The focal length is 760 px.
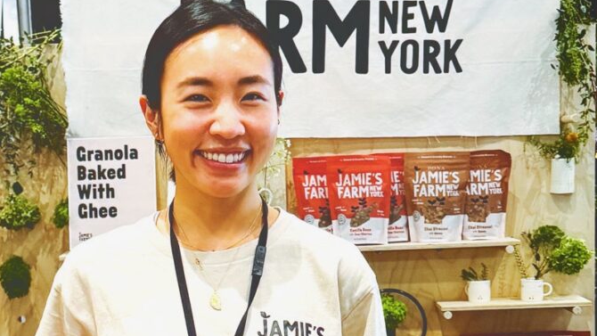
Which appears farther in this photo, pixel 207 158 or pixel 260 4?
pixel 260 4

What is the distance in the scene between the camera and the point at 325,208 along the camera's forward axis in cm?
303

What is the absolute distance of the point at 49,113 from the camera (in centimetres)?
298

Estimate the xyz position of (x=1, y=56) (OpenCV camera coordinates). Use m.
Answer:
(-1.18, -0.44, 2.96)

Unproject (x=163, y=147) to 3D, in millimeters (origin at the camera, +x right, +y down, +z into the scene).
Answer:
(-366, -56, 2037)

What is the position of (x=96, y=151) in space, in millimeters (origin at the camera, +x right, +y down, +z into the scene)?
(-797, -67, 2952)

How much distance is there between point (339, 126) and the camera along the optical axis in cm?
303

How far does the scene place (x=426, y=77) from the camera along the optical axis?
3.03 meters

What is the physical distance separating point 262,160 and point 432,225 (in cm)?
139

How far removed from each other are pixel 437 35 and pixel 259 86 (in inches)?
55.0

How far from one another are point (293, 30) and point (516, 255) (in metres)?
1.28

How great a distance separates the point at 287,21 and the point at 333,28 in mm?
182

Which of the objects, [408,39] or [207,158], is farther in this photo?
[408,39]

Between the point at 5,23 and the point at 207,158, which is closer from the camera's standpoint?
the point at 207,158

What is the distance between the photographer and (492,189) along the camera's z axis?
3078mm

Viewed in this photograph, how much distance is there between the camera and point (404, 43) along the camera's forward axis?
3.02 metres

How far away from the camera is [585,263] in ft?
10.2

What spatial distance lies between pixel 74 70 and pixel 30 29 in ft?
1.00

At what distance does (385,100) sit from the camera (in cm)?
303

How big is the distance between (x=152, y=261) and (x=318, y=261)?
389mm

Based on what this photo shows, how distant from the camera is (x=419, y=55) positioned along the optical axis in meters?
3.03
